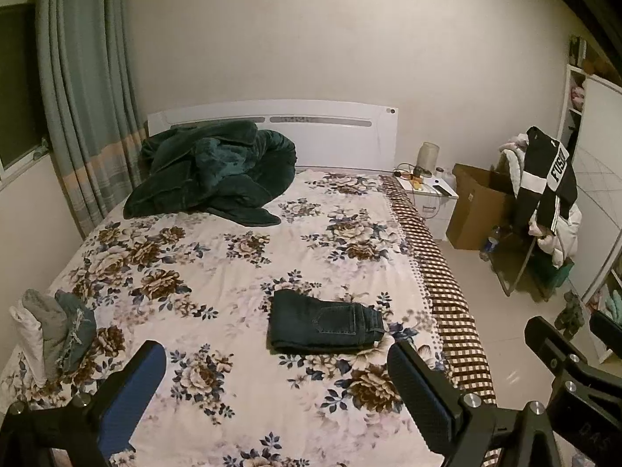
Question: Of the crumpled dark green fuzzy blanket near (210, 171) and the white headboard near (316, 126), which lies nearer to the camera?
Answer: The crumpled dark green fuzzy blanket is the nearer one.

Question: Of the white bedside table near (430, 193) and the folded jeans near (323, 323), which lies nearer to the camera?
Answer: The folded jeans is the nearer one.

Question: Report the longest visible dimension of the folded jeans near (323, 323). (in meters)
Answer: Around 0.345 meters, longest side.

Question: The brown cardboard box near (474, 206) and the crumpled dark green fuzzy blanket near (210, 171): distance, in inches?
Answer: Around 71.5 inches, point to point.

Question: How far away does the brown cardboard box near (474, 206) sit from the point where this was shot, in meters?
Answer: About 1.523 meters from the camera.

